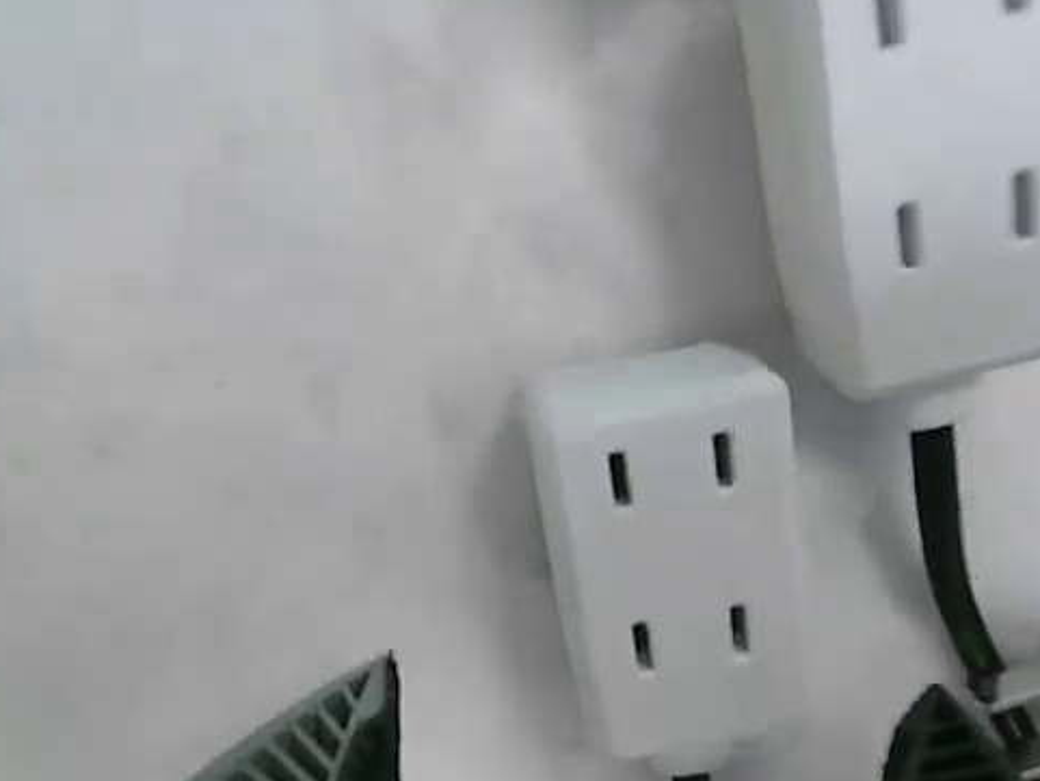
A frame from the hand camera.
Could you tell me the width of the white two-socket outlet block near (x=675, y=554)?
(A) 29 mm (B) 52 mm (C) 92 mm
=> A
Depth reading at the bigger outlet block near (x=911, y=167)?
(A) 27 mm (B) 100 mm (C) 52 mm
=> B
